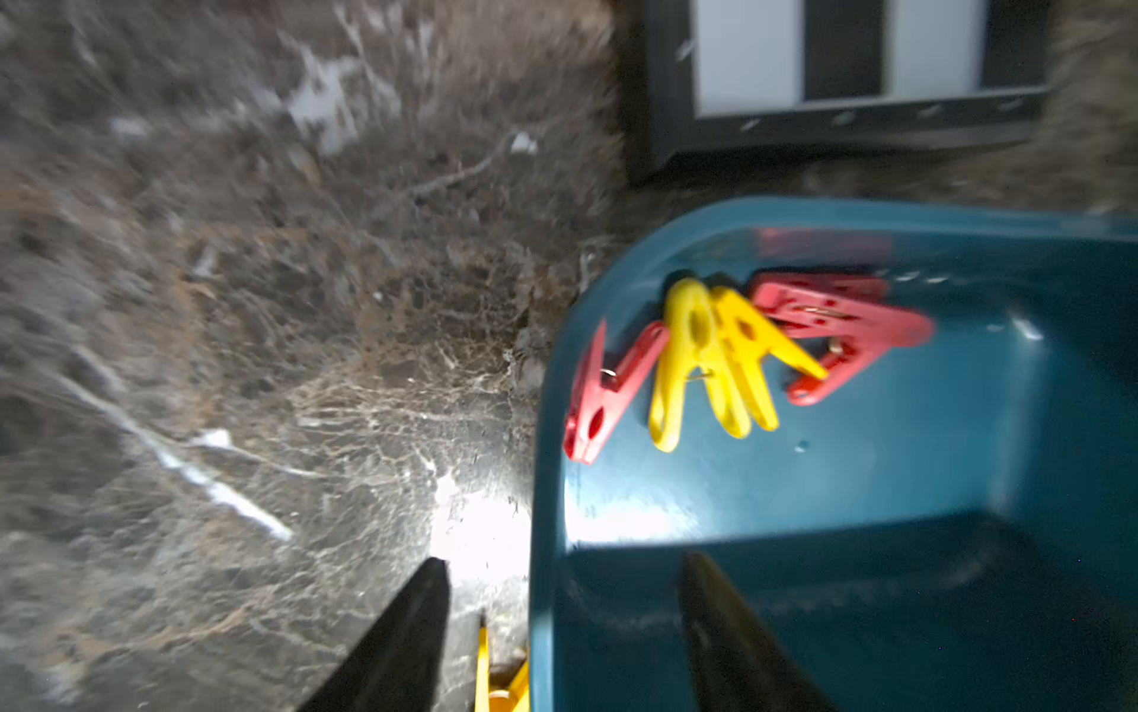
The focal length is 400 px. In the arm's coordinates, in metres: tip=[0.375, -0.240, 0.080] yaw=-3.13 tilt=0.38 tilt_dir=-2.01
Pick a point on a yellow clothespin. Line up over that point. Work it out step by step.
Yellow clothespin: at (753, 337)
Spot straight below the gripper: (559, 571)
Error right in the image ≈ 0.081 m
Error up in the image ≈ 0.046 m
Image right, in the arm's axes = (cos(yaw), sin(yaw)) = (cos(-3.13), sin(-3.13)) = (-1.000, -0.012)
Image up, in the arm's axes = (-sin(yaw), cos(yaw)) = (0.012, -1.000)
Move = error right · image right + error up · image up = 0.081 · (-1.000, -0.012) + 0.046 · (0.012, -1.000) = (-0.080, -0.047) m
Target = tip + move = (0.375, -0.240) + (-0.080, -0.047) = (0.295, -0.287) m
Distance to move = √((-0.080)² + (-0.047)²) = 0.093 m
Lined up before the move (within 0.02 m)? 0.093 ≥ 0.02, so no
